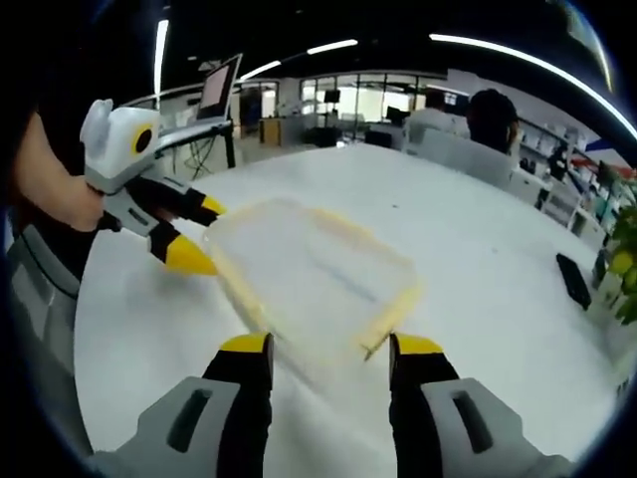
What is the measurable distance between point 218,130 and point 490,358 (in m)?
0.774

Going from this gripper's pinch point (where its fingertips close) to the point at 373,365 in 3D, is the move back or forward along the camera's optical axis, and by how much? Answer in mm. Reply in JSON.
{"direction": "forward", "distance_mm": 20}

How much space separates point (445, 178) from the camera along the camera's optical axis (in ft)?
2.004

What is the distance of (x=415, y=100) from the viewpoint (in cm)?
394.5

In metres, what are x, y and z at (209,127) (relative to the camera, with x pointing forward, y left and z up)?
(0.497, 0.356, 0.347)

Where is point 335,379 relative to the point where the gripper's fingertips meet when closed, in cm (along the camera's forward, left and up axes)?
(1.0, 0.5, -5.0)

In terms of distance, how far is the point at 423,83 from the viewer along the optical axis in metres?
3.677

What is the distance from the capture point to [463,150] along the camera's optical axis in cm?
72.8

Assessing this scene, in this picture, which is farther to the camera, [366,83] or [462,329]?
[366,83]

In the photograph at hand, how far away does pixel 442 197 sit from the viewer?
450 mm

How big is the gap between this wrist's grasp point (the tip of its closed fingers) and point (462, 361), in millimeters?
125

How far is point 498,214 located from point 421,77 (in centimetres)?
546.9

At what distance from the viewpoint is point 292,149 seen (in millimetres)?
4146

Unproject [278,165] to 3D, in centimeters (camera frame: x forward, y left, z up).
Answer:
(60.4, 15.0, 23.5)

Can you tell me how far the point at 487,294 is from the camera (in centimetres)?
20.5

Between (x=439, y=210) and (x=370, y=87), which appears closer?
(x=439, y=210)

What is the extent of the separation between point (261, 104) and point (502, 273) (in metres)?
5.894

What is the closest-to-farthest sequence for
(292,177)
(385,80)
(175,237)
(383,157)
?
(175,237) < (292,177) < (383,157) < (385,80)

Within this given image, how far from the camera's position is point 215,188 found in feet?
1.485

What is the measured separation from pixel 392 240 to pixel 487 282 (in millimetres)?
152

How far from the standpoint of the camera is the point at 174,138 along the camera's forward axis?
0.461 metres

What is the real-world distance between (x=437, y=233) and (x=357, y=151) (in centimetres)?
63.1

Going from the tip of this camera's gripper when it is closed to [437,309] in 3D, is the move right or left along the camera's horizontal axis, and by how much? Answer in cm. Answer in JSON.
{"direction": "right", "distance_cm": 10.4}

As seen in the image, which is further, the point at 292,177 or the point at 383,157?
the point at 383,157

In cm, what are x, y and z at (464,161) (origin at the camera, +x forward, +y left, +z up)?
(73.8, -60.3, 35.6)

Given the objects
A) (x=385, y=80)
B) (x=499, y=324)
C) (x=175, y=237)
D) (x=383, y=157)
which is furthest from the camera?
(x=385, y=80)

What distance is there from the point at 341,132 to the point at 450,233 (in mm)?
5043
